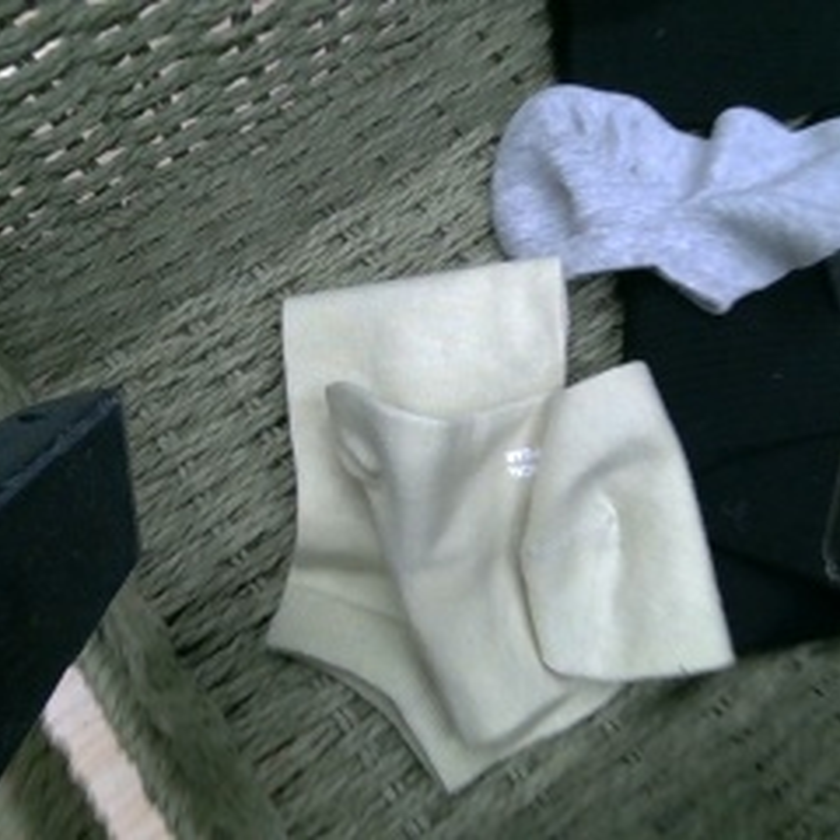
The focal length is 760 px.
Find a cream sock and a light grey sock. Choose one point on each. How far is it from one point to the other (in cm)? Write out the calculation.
Cream sock: at (481, 526), depth ≈ 19.0 cm
Light grey sock: at (813, 218), depth ≈ 19.7 cm
Gap across the image ≈ 11.8 cm
Depth gap = 19.7 − 19.0 = 0.7 cm
Distance = √(gap across the image² + depth gap²) = √(11.8² + 0.7²) = 11.8 cm
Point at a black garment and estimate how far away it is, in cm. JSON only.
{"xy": [761, 435], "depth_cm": 21.0}
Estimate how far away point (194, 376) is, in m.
0.221
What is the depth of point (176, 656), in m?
0.197
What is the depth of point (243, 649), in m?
0.204
